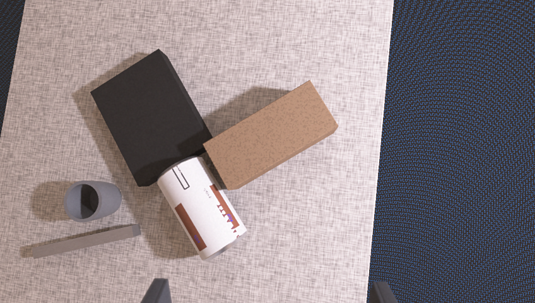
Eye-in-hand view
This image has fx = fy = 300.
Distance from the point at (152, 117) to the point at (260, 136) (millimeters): 161 mm
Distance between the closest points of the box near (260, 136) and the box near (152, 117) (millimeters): 3 mm
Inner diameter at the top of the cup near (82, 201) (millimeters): 45 mm
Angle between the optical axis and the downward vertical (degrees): 8 deg
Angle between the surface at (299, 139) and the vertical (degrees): 90 deg
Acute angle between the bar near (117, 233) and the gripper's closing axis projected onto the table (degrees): 13 deg
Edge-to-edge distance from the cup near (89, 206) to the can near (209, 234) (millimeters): 73 mm
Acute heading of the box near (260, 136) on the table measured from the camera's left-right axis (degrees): 30 deg
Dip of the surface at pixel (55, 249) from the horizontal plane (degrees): 0 deg
